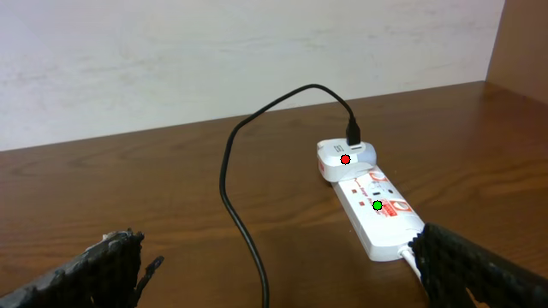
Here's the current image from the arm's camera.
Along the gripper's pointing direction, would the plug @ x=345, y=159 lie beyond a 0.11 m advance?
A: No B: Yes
B
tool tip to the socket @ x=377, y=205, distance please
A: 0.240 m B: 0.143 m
A
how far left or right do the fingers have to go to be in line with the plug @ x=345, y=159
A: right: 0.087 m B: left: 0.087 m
A
